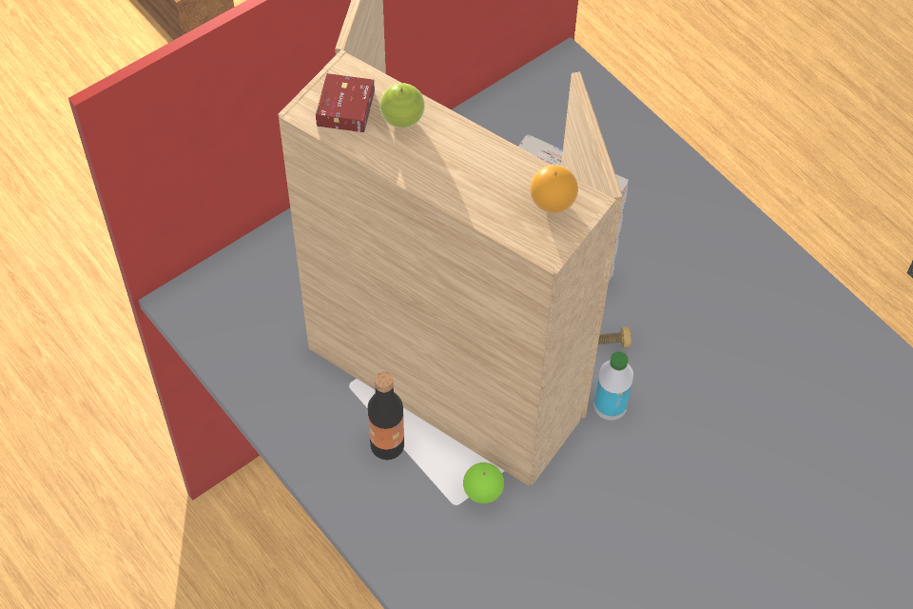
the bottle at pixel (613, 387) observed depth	9 feet
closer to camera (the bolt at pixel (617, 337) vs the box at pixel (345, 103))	the box
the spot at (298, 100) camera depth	8 feet
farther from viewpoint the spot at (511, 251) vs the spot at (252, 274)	the spot at (252, 274)
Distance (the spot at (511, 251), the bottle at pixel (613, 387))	2 feet
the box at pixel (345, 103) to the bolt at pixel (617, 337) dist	3 feet
